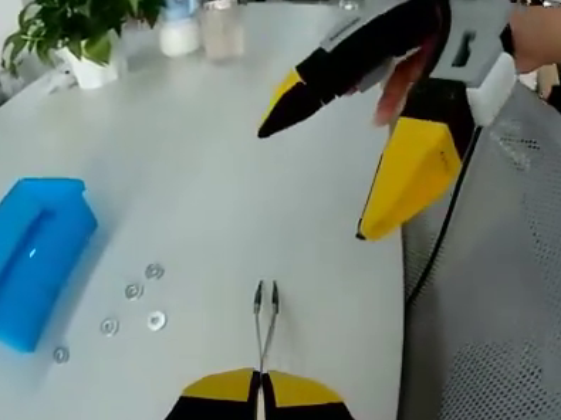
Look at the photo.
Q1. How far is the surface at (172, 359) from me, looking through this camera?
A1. 19.1 cm

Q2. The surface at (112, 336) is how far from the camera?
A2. 19.8 cm

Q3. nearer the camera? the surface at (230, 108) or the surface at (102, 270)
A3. the surface at (102, 270)

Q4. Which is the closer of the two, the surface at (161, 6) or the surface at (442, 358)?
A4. the surface at (442, 358)

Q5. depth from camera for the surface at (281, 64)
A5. 54.5 cm

